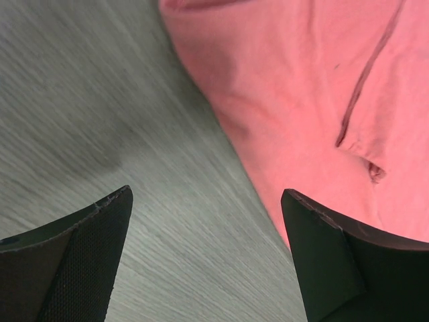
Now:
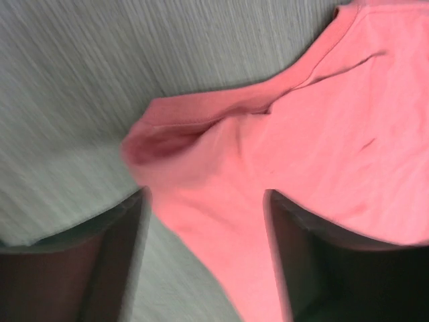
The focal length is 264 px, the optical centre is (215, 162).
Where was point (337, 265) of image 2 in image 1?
on the gripper
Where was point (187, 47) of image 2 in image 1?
[25, 122]
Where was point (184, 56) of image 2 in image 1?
[25, 134]
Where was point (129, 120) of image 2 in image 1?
out of view
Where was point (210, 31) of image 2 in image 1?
[50, 95]
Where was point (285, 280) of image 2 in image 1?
on the gripper
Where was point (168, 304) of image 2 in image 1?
out of view
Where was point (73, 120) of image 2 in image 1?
out of view
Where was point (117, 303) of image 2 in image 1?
on the gripper
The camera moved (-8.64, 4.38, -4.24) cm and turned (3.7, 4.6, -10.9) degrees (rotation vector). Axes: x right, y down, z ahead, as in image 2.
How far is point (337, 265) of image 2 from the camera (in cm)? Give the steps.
In image 1: it moves with the camera, so can't triangulate
Depth by eye ≈ 6.5 cm
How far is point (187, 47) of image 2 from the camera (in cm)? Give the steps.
In image 1: (25, 122)
Lens distortion: small
Without the rotation = (25, 122) rotated by (-3.7, -4.6, 10.9) degrees = (4, 98)
Disparity in x = 4 − 187 = -183 px
Pixels from centre = 4 − 215 = -211 px
Depth = (focal length × move right − pixels from centre × move ahead) ÷ disparity = (264 × (-8.64) − (-211) × (-4.24)) ÷ (-183) = (-2280.96 − 894.64) ÷ (-183) = -3175.6 ÷ (-183) = 17.4 cm
